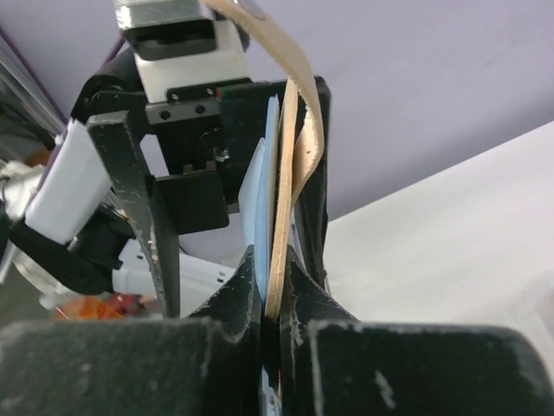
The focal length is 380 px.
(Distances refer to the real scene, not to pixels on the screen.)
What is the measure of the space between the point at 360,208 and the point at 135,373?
0.746 metres

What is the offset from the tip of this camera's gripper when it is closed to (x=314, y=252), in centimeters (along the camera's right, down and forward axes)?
(2.3, 0.8, 6.0)

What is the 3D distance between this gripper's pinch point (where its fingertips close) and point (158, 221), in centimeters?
8.8

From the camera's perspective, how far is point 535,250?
513mm

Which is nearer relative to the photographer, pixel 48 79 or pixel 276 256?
pixel 276 256

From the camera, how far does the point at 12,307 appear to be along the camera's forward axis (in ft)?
10.546

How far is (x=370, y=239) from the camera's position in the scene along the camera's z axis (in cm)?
67.9

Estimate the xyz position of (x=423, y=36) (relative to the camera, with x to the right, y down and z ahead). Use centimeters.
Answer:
(24.1, -28.1, 61.4)

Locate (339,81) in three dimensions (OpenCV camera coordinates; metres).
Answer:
(0.109, -0.218, 0.649)

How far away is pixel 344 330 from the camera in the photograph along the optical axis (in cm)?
3.4

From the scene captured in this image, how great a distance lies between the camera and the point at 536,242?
52.1 cm

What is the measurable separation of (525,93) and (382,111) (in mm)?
262

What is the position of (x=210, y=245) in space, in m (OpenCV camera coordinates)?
(-0.152, 0.086, 0.857)

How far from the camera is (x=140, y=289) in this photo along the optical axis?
46.1cm

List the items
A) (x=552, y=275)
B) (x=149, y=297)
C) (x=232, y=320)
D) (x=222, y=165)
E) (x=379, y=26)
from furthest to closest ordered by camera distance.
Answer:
1. (x=149, y=297)
2. (x=379, y=26)
3. (x=552, y=275)
4. (x=222, y=165)
5. (x=232, y=320)

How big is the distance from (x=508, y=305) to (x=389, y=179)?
35.3 cm

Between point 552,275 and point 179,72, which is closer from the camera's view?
point 179,72

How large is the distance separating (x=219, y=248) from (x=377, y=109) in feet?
1.477

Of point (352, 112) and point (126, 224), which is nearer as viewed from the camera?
point (126, 224)

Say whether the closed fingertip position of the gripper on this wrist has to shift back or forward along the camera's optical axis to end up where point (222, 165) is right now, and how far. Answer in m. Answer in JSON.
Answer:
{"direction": "forward", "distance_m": 0.092}

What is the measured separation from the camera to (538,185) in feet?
1.920

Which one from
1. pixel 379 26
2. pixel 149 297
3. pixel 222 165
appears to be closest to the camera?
pixel 222 165

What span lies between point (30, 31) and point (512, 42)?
775 mm

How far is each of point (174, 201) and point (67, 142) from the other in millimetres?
150

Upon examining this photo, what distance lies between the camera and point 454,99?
0.679 m

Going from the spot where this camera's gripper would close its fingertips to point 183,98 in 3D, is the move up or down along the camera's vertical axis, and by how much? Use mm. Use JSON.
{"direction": "up", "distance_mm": 78}

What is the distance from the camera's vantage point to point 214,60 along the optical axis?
0.645 ft
